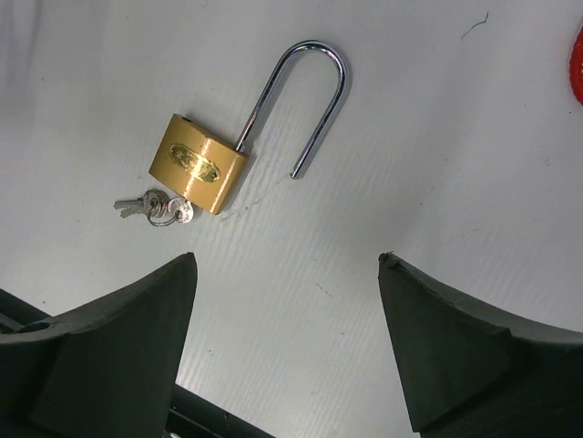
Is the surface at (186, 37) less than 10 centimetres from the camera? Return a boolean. False
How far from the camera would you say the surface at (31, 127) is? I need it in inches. 10.8 inches
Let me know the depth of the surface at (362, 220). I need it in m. 0.225 metres
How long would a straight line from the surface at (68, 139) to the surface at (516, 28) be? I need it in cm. 30.3 centimetres
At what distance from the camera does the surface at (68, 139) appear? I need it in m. 0.269 metres
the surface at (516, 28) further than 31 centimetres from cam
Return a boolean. False
